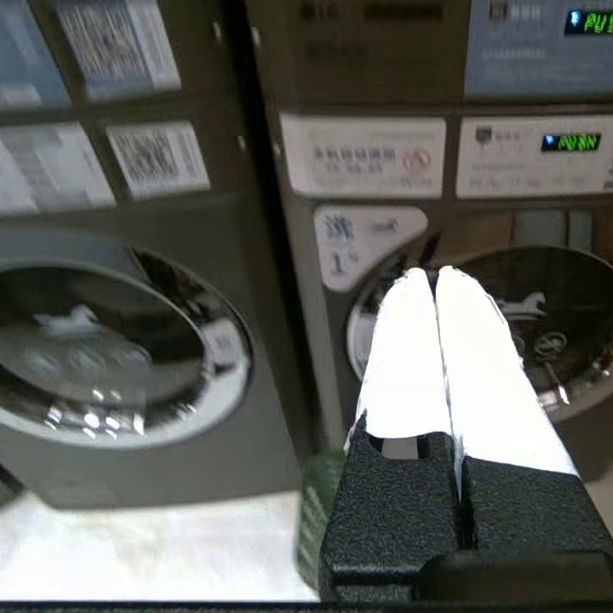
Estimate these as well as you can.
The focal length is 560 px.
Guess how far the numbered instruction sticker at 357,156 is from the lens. Looks like 26.3 in.
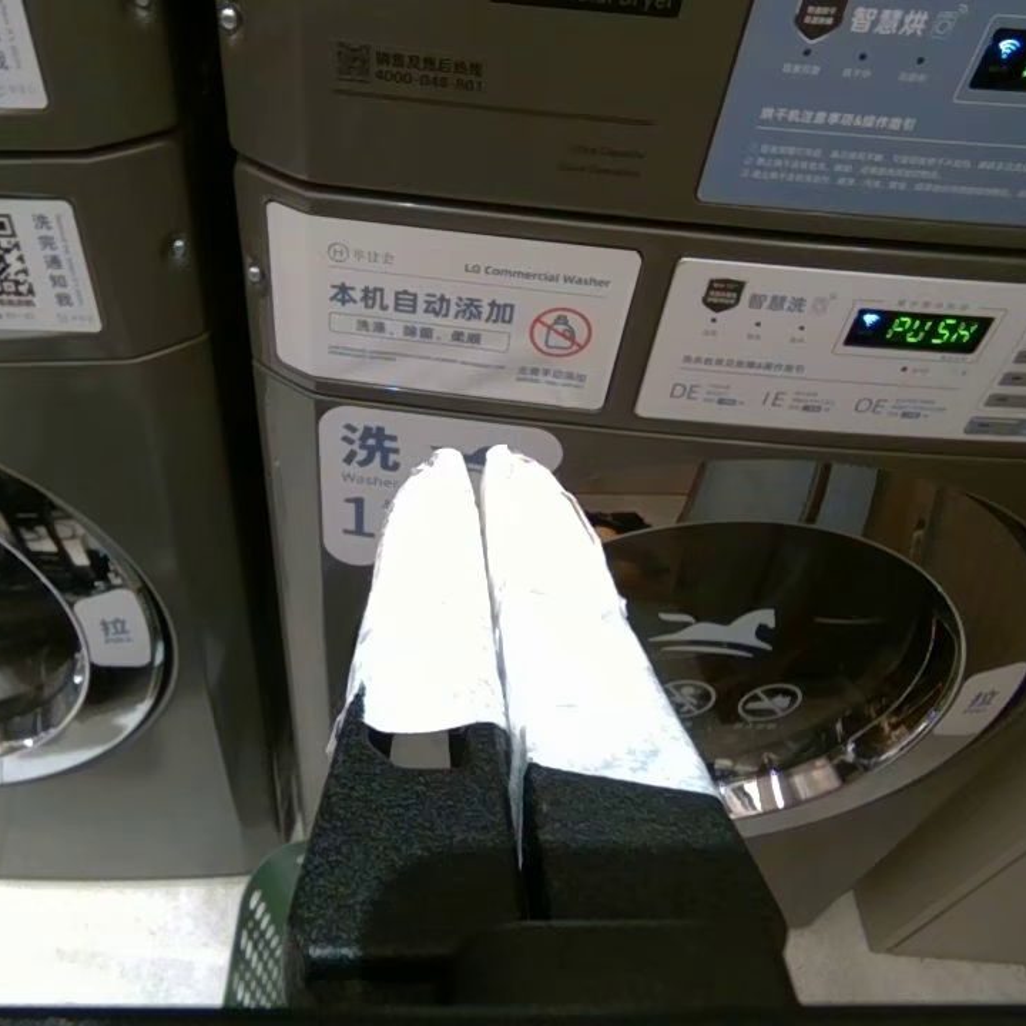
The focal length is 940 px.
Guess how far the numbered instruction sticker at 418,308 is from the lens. Looks like 19.6 in.
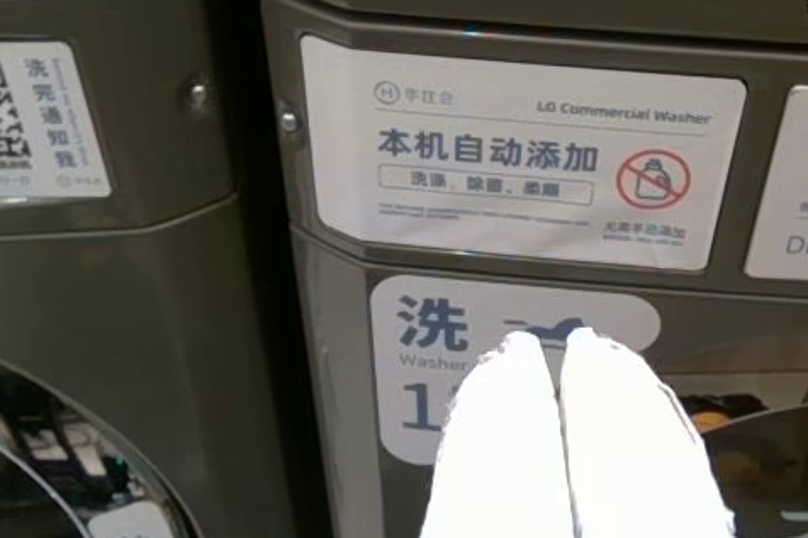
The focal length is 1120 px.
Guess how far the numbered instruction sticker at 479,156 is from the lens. Looks like 19.8 in.
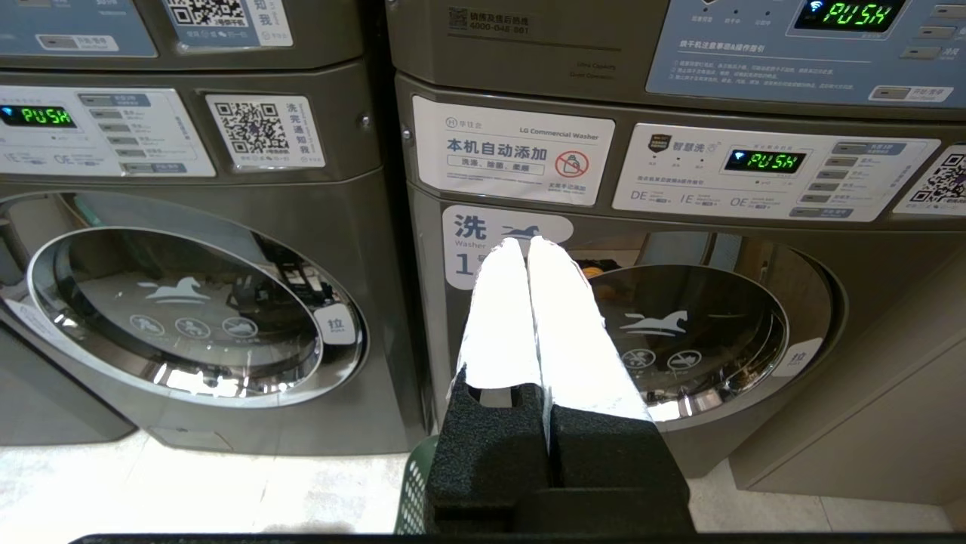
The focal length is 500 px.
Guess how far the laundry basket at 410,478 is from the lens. Looks like 37.2 in.
